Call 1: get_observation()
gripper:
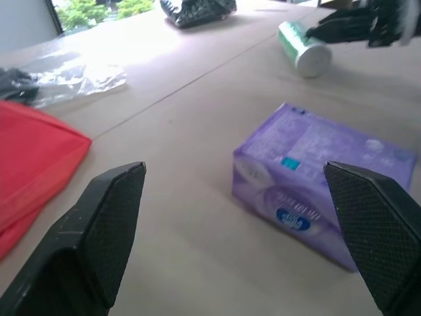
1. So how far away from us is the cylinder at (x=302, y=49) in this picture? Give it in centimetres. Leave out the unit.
39.4
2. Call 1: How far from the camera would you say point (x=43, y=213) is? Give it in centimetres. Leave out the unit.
23.1
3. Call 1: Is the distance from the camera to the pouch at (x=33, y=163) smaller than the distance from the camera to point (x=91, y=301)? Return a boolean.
false
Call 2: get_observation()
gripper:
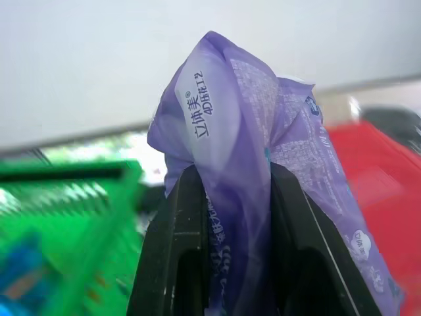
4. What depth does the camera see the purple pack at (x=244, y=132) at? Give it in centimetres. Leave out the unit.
7.0
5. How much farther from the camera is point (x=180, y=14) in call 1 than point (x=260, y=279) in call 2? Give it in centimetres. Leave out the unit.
55.3
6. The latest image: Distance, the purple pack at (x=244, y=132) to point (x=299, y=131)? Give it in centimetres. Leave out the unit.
5.3
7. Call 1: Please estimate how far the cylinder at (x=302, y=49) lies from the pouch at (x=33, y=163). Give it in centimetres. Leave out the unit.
38.3
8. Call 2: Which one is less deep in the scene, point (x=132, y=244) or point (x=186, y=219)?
point (x=186, y=219)
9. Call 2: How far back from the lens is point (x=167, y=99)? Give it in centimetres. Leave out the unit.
9.8
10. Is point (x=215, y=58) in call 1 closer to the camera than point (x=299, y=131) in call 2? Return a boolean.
false
